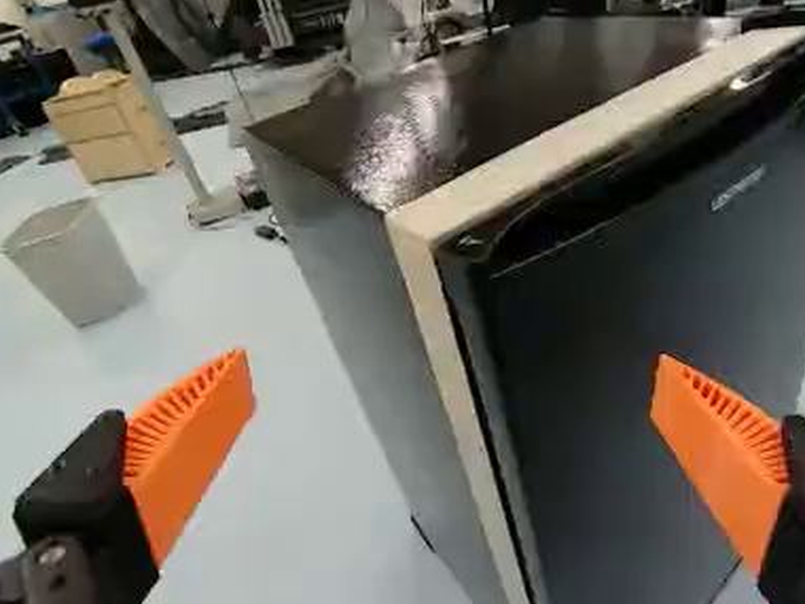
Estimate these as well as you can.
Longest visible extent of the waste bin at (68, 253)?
about 1.4ft
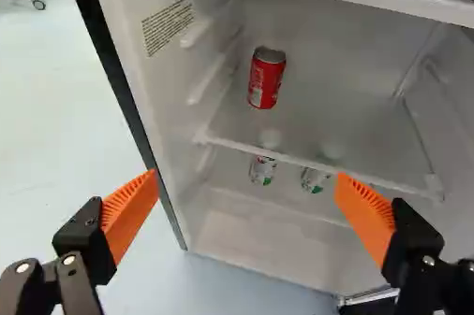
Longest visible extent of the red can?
about 0.3ft
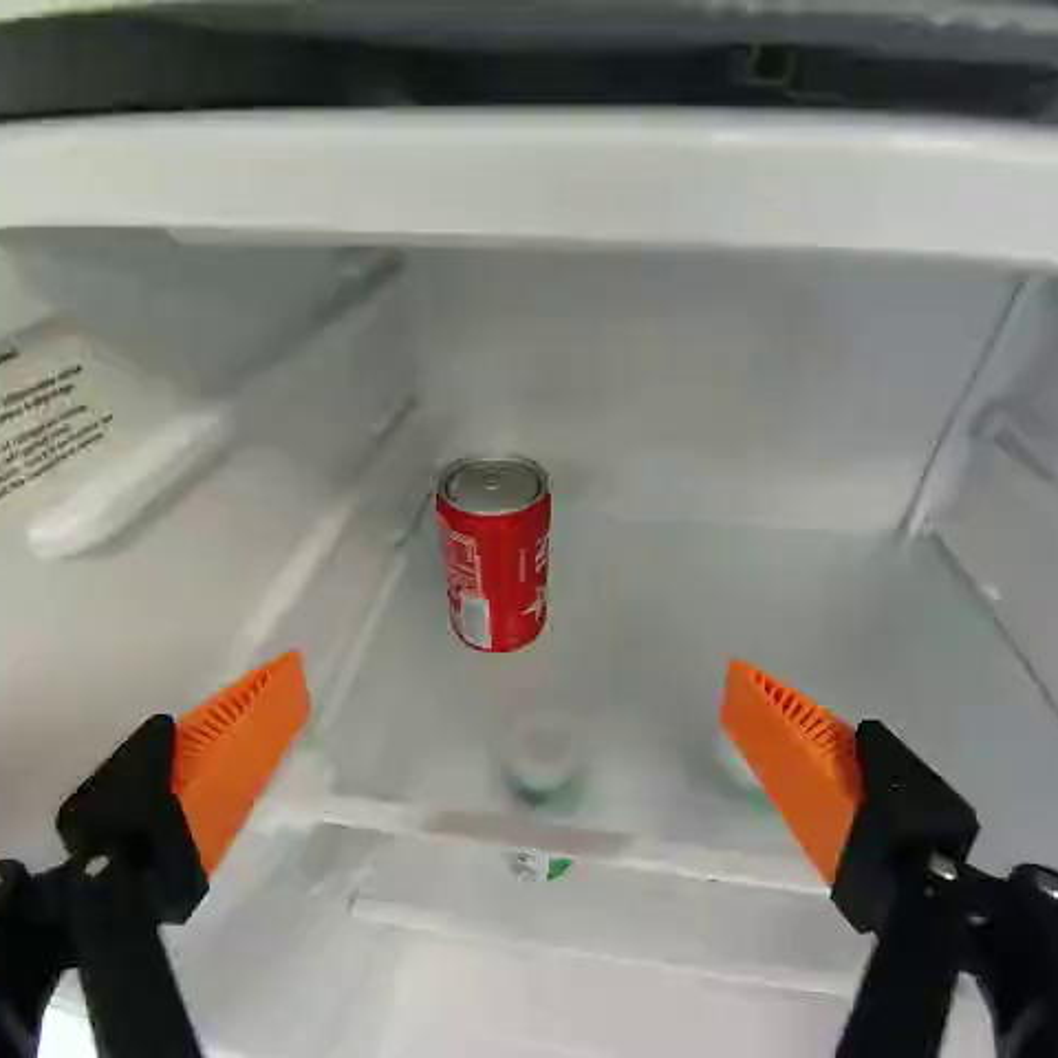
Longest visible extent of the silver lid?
about 0.2ft
